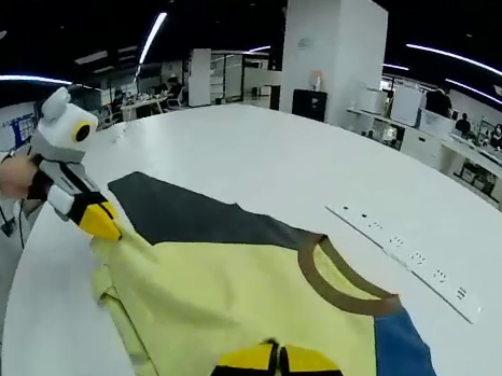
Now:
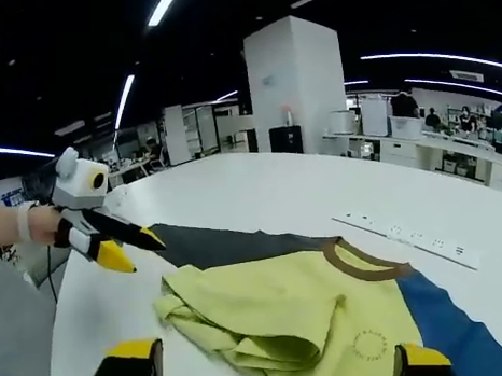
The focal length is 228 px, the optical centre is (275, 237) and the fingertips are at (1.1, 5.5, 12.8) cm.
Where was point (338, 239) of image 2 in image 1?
[323, 239]
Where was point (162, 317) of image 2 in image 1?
[97, 295]
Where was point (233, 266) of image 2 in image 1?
[188, 246]
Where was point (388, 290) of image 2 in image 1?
[360, 328]
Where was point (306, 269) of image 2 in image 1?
[270, 272]
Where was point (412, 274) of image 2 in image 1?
[396, 312]
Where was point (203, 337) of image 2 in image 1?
[126, 334]
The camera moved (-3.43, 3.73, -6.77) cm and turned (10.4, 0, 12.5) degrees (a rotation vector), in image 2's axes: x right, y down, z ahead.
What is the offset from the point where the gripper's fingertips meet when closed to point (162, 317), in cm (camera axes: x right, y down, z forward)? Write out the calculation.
Same point in image 1: (97, 295)
Lens distortion: too large to triangulate
Depth by eye ~ 23.1 cm
Right of the camera ~ -13.2 cm
Down from the camera ~ 9.4 cm
Offset = (right, down, depth) - fingertips = (-13.2, 9.4, 23.1) - (1.1, 5.5, 12.8) = (-14.3, 3.9, 10.3) cm
Would the fingertips close on that exact spot? no
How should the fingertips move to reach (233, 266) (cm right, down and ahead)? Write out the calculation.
Same point in image 1: (188, 246)
Lens distortion: small
Without the rotation = (188, 246) rotated by (-10.4, 0, -12.5) degrees = (194, 307)
Shift in y = 307 - 266 = 41 px
Pixels from centre = 307 - 237 = 70 px
Depth = (focal length * move down - pixels from centre * move ahead) / shift = (228 * 3.73 - 70 * (-6.77)) / 41 = (850.44 - (-473.9)) / 41 = 1324.34 / 41 = 32.3 cm
Right of the camera = (x - centre x) * depth / focal length = (233 - 275) * 32.3 / 228 = -5.9 cm
Down from the camera = (y - centre y) * depth / focal length = (266 - 237) * 32.3 / 228 = 4.1 cm
Offset = (right, down, depth) - fingertips = (-5.9, 4.1, 32.3) - (1.1, 5.5, 12.8) = (-7.0, -1.4, 19.5) cm
Would the fingertips close on that exact spot? no
